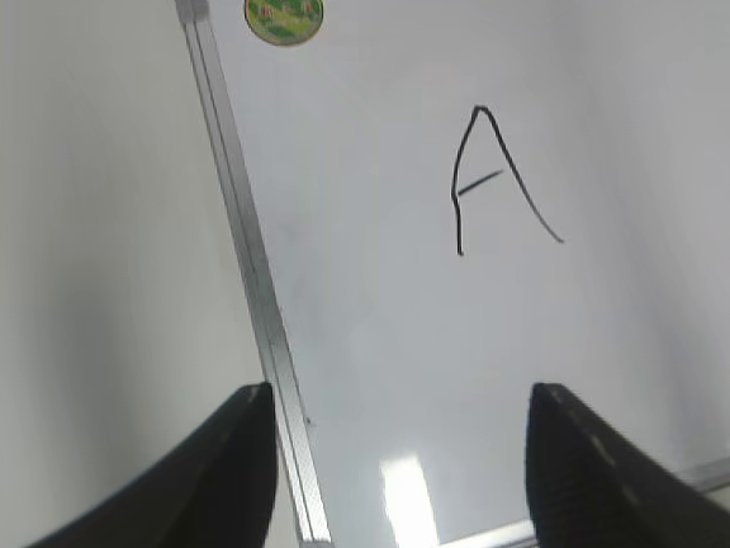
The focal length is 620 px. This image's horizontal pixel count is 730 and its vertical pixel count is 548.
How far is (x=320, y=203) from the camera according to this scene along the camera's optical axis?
0.421 meters

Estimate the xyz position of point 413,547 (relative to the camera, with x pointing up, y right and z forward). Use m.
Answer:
(-0.173, 0.031, 0.399)

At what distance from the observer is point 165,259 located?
16.08 inches

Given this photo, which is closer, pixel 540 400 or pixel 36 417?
pixel 540 400

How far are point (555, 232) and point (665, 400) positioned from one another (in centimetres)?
13.7

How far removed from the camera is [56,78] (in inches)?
16.39

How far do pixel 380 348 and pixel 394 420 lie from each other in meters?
0.047

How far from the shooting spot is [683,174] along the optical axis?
0.455m

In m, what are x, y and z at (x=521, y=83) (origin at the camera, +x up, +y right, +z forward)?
(0.139, 0.114, 0.450)

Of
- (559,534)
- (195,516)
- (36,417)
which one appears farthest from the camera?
(36,417)

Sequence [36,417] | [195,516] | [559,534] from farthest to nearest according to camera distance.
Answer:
[36,417] → [559,534] → [195,516]

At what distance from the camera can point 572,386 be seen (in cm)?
42.4

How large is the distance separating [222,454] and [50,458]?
349mm

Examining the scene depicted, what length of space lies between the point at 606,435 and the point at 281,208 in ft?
1.127

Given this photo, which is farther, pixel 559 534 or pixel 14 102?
pixel 14 102

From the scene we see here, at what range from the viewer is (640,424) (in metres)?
0.426

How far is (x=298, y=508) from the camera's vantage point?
0.393m

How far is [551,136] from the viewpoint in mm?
447

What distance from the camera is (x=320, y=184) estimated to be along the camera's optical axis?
0.423 m

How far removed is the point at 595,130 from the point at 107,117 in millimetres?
339

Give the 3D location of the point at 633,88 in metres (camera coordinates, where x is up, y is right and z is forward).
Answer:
(0.138, 0.199, 0.460)

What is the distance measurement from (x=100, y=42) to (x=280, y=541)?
34.5 centimetres
